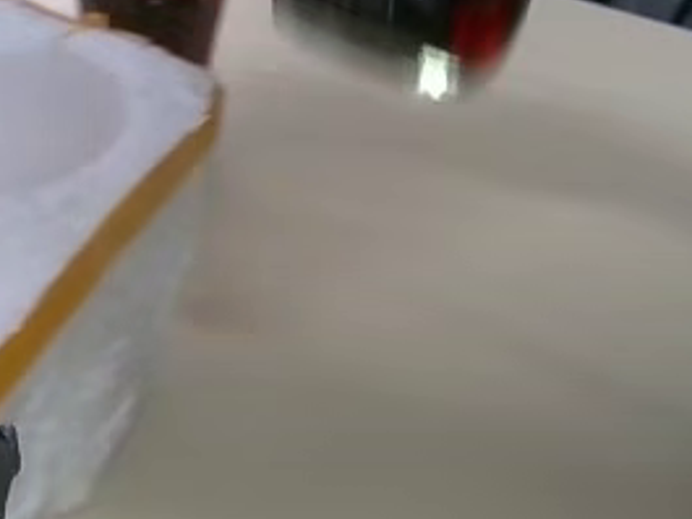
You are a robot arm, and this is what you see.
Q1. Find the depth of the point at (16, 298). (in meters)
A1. 0.188 m

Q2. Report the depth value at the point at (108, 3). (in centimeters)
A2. 36.2 cm

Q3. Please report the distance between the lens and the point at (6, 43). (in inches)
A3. 10.5 in

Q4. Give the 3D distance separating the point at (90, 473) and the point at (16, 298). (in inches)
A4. 3.6 in

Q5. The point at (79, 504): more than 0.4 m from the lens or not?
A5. no

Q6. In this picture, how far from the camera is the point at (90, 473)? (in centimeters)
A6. 26.5 cm

